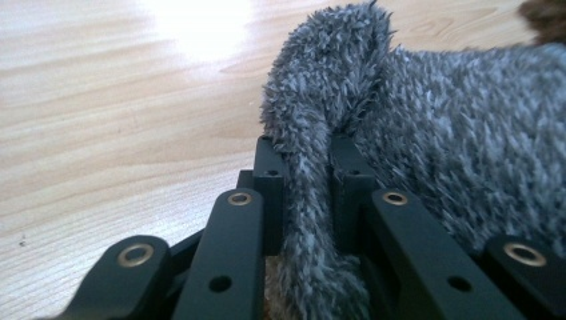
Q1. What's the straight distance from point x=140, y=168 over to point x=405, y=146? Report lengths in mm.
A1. I get 154mm.

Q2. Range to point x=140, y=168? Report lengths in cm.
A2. Around 18.1cm.

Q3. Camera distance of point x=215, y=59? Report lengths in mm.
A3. It's about 233mm away.

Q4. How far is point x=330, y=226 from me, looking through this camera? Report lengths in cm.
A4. It's 8.7cm away.

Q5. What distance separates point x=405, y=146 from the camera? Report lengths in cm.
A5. 10.7cm or so.

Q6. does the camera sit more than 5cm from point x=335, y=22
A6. Yes.

